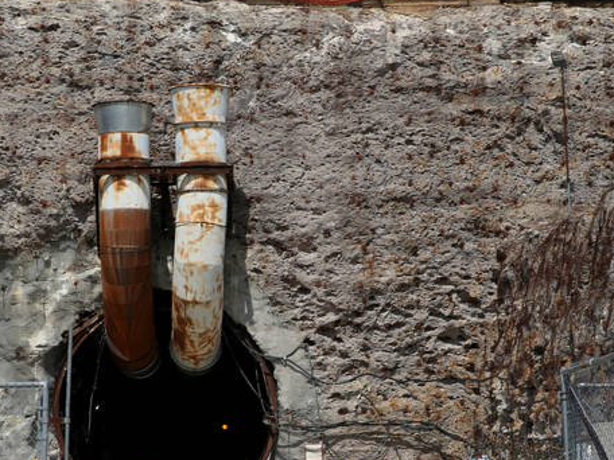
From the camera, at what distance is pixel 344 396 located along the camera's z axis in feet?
85.4

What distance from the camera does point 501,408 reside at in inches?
983

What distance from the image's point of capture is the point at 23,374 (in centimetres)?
2599

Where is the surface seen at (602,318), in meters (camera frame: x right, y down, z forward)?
(4.45, 1.33, 20.32)

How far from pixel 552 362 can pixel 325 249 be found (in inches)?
233

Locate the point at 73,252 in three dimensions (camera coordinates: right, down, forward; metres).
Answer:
(-4.62, 0.44, 26.23)

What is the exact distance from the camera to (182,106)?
82.8ft

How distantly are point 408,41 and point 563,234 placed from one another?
6610mm

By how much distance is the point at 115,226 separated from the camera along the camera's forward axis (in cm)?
2448

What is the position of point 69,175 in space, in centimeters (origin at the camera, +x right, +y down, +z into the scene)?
(-473, -109, 2644)

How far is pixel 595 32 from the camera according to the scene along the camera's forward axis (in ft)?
92.4

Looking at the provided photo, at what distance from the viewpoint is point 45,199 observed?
86.0ft

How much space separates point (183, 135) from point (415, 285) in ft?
17.9

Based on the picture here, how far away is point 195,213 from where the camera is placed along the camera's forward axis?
24.8 m

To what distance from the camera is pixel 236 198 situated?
26661mm

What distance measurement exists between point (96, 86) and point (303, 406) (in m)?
7.78

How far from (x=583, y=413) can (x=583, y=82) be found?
18.3 meters

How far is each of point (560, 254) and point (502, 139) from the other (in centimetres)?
489
